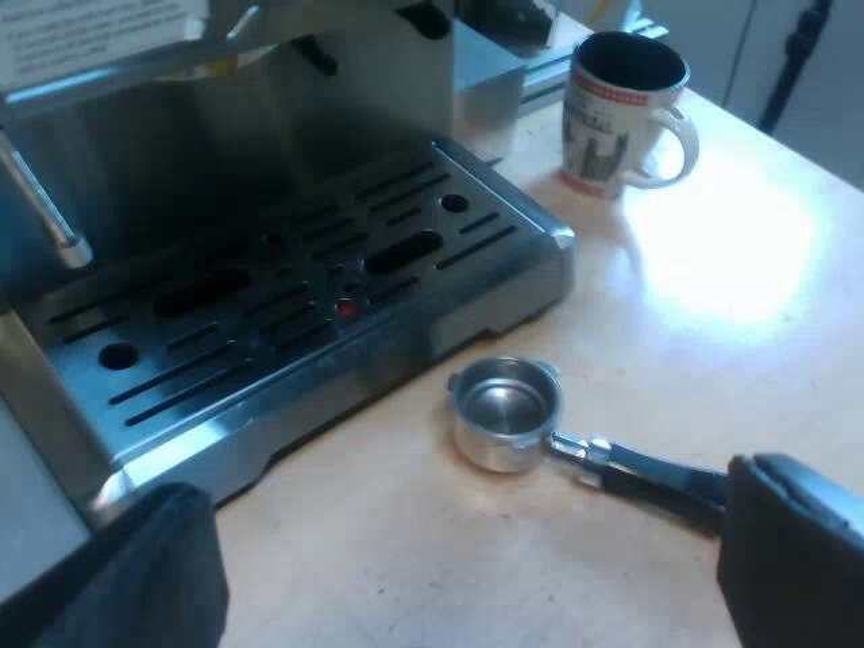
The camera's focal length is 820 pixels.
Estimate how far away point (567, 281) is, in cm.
51.5
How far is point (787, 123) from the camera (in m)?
1.902
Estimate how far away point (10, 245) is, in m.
0.398
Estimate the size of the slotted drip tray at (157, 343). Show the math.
Real size ≈ 27.3 cm
Opposite edges: (66, 388), (482, 183)
Size in pixels = √((482 − 66)² + (388 − 183)²) = 464 px
